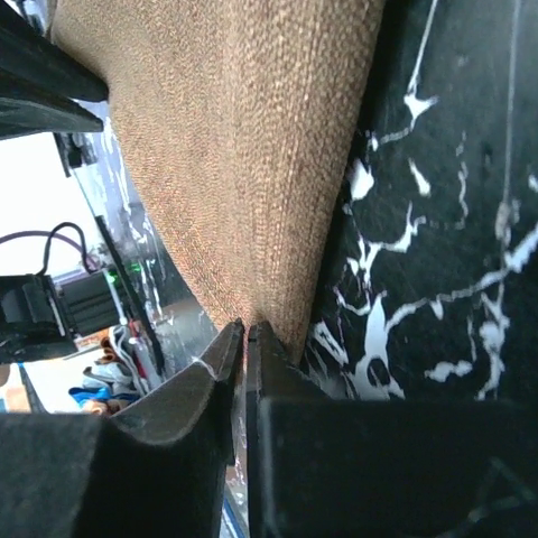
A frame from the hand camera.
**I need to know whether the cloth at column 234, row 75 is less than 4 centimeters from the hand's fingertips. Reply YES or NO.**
NO.

